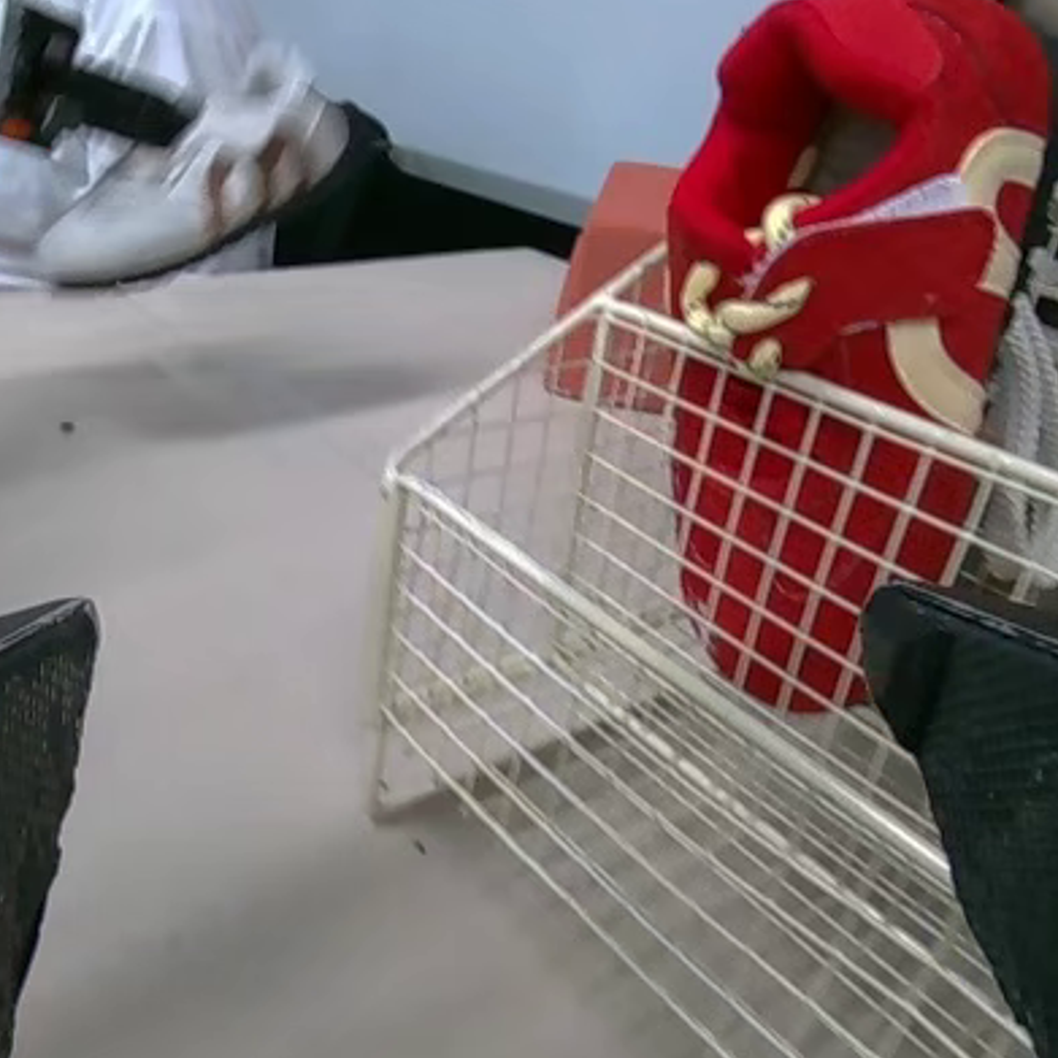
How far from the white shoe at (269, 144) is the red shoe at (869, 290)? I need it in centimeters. ~34.6 cm
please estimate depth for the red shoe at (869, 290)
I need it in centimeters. The camera is 20.3 cm from the red shoe at (869, 290).
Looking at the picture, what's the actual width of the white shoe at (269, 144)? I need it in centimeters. Approximately 5.3 cm.
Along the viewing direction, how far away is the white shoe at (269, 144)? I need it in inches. 19.2 in, roughly.
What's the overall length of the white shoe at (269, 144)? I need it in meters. Estimated 0.144 m.
